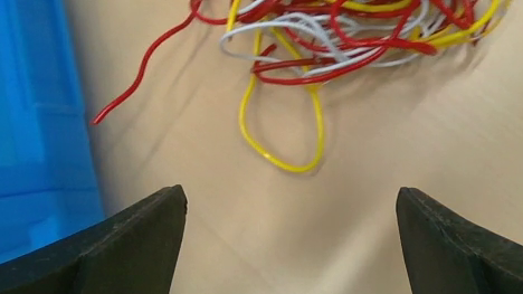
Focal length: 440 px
the larger blue two-part bin @ (21, 186) z-depth: 185 mm.
the larger blue two-part bin @ (21, 186) left/right of gripper: Left.
